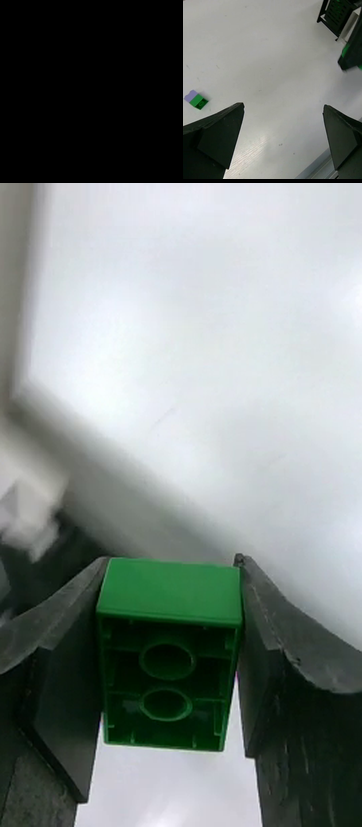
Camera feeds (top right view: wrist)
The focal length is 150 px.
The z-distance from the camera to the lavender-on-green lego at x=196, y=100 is 36.9 centimetres.
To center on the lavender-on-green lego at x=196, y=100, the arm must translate left.
